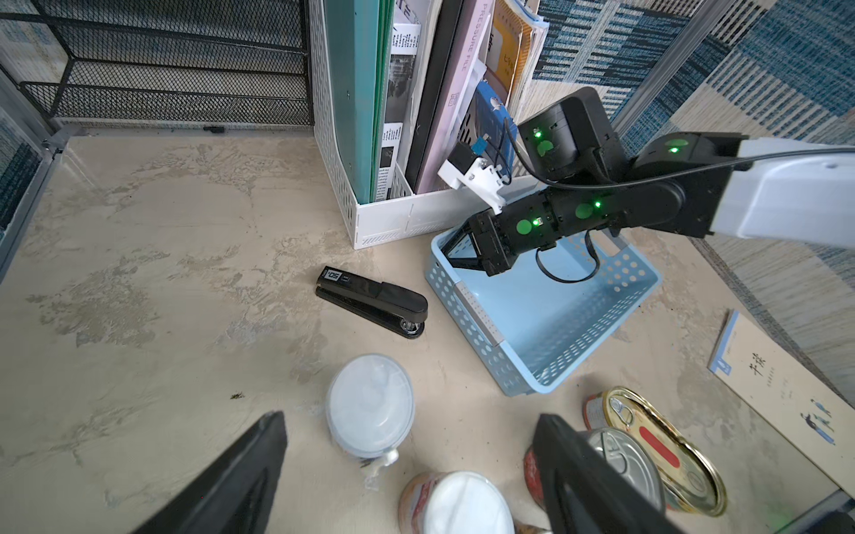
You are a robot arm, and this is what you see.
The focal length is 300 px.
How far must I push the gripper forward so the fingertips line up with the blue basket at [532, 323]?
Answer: 11.5 in.
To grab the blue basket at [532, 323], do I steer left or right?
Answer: Right.
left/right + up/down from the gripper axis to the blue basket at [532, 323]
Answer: 6.9 in right and 7.5 in down.
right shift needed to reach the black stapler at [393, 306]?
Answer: Nope.
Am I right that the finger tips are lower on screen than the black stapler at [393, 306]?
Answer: Yep.
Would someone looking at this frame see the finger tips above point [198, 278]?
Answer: Nope.
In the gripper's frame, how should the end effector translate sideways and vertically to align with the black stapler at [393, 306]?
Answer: 1.0 in left and 4.8 in down.
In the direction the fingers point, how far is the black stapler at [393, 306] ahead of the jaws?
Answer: 9.3 in.
